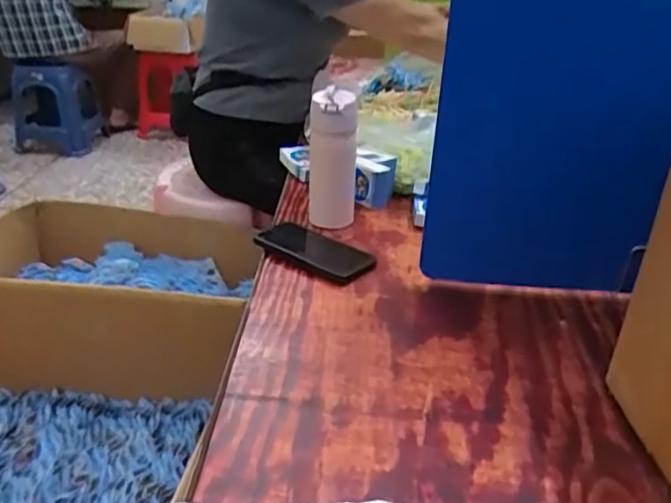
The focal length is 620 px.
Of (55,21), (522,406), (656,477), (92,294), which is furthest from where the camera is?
(55,21)

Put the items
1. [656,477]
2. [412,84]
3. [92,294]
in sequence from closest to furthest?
1. [656,477]
2. [92,294]
3. [412,84]

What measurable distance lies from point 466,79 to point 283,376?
336mm

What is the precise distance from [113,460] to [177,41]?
1968mm

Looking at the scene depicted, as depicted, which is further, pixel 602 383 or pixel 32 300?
pixel 32 300

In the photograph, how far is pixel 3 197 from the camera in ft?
7.597

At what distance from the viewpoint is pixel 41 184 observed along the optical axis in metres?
2.469

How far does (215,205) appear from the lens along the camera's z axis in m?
1.285

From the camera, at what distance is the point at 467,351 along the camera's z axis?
0.667m

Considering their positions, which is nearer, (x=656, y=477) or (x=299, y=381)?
(x=656, y=477)

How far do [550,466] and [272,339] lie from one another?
1.001 feet

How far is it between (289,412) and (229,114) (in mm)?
754

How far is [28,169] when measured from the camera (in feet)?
8.334

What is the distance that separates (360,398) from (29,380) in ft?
1.811

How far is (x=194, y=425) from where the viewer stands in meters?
0.829

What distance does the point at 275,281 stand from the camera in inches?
30.78

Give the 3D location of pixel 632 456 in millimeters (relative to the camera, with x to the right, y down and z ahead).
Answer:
(265, 183, 554)

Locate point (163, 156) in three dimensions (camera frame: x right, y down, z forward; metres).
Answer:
(-0.772, -0.424, 2.784)

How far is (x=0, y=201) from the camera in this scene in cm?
229.5

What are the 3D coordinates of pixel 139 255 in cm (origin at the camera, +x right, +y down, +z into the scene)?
(-39.8, 0.8, 126.0)

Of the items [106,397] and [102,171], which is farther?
[102,171]

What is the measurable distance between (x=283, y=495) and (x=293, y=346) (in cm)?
19.6

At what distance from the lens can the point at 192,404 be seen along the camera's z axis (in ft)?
2.809
